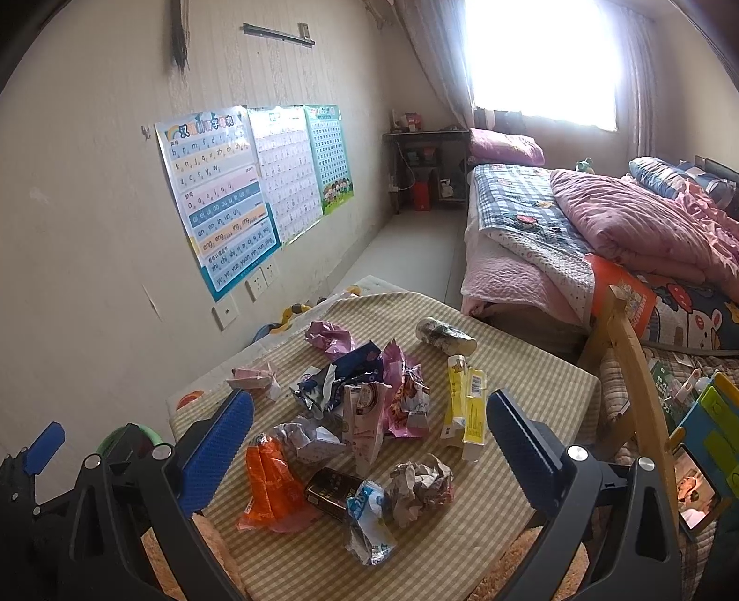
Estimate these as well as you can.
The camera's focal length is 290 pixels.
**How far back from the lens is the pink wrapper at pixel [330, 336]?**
The depth is 49.1 centimeters.

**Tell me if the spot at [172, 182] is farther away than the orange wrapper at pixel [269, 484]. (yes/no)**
yes

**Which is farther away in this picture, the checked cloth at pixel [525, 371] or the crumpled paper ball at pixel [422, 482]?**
That would be the checked cloth.

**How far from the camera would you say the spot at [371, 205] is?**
The camera is 201.0 centimeters from the spot at [371, 205].

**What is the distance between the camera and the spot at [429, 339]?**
Looks like 45.1 centimeters.

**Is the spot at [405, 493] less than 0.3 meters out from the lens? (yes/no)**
yes

